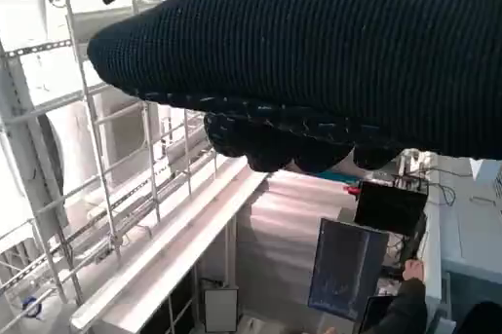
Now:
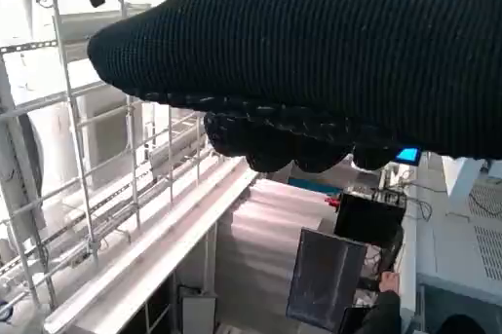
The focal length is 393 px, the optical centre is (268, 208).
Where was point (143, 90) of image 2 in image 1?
on the gripper
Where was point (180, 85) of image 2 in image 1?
on the gripper
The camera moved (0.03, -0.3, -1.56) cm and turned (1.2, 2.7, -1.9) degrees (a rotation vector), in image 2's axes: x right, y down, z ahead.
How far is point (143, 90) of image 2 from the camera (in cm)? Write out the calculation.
In image 1: it moves with the camera, so can't triangulate
Depth ≈ 7.7 cm
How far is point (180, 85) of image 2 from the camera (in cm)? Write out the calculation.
In image 1: it moves with the camera, so can't triangulate
Depth ≈ 7.4 cm
